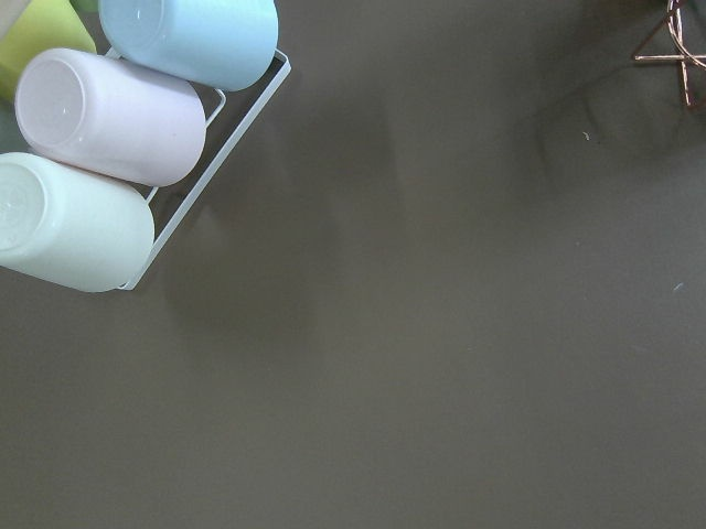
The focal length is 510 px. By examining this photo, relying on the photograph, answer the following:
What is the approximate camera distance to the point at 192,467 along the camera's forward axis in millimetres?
392

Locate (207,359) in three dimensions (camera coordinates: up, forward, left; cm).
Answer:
(-7.2, 40.1, 11.4)

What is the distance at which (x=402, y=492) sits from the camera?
0.384 metres

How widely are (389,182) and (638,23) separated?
0.798ft

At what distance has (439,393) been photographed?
39.1 cm

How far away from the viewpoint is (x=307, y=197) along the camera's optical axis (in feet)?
1.355

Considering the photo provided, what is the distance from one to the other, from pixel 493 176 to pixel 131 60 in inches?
10.60

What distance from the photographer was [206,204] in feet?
1.363

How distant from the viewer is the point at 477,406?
0.389m

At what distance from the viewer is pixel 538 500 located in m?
0.380

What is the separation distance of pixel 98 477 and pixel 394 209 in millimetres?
309

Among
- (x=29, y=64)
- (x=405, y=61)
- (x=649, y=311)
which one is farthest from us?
(x=405, y=61)

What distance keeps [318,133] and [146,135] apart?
0.527ft

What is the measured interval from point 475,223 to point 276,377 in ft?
0.648

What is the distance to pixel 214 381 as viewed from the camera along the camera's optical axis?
1.309 ft

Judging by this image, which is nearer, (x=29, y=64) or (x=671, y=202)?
(x=29, y=64)

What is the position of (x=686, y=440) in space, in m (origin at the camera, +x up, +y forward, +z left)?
(-0.129, 0.380, -0.248)

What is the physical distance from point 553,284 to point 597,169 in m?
0.100

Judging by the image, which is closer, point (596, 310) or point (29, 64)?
point (29, 64)

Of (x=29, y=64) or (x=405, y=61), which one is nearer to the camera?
(x=29, y=64)

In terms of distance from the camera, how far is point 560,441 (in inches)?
15.12

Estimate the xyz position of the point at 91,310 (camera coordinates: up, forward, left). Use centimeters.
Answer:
(-3.4, 40.9, 20.9)

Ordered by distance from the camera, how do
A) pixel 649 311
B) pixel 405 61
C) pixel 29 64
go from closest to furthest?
pixel 29 64, pixel 649 311, pixel 405 61
